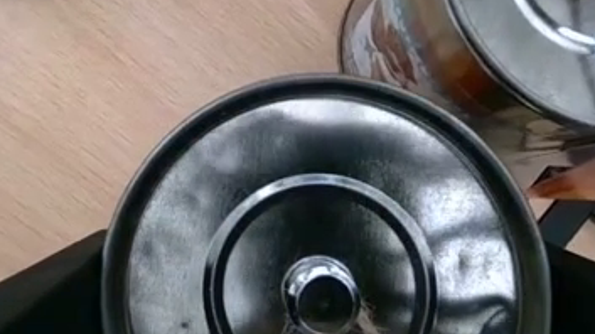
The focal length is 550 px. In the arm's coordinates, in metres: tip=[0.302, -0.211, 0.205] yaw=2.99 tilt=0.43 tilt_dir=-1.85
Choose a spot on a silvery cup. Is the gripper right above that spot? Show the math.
Silvery cup: at (319, 284)
Where the gripper would land: (317, 257)
Error right in the picture ≈ -0.004 m
Error up in the picture ≈ -0.002 m
Picture right, in the arm's axes = (cos(yaw), sin(yaw)) = (cos(2.99), sin(2.99)) = (-0.989, 0.151)
Picture up, in the arm's axes = (-sin(yaw), cos(yaw)) = (-0.151, -0.989)
Move = error right × picture right + error up × picture up = -0.004 × (-0.989, 0.151) + (-0.002) × (-0.151, -0.989) = (0.004, 0.001) m
Target = tip + move = (0.302, -0.211) + (0.004, 0.001) = (0.306, -0.210) m
Distance to move = √(0.004² + 0.001²) = 0.004 m
Lined up (within 0.02 m)? 0.004 < 0.02, so yes
